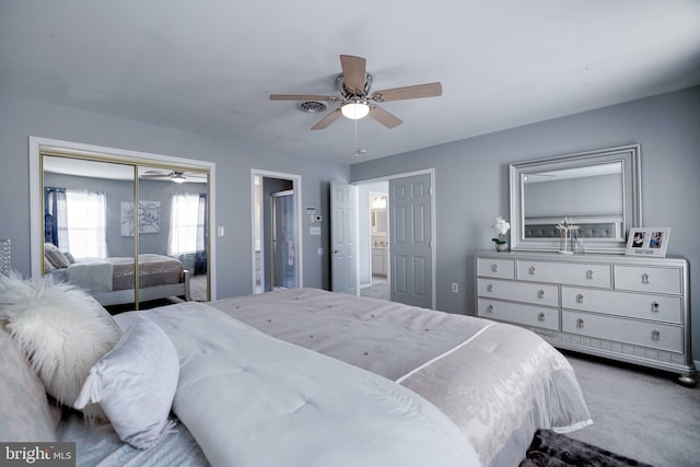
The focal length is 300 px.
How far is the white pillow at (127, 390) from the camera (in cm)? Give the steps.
Edges: (146, 317), (80, 410)
Physical span ≈ 30.1 cm
Span in the image = √((146 - 80)² + (410 - 317)²) = 114 px
Distance = focal length × physical span / span in the image = 300 × 30.1 / 114 = 79.2 cm
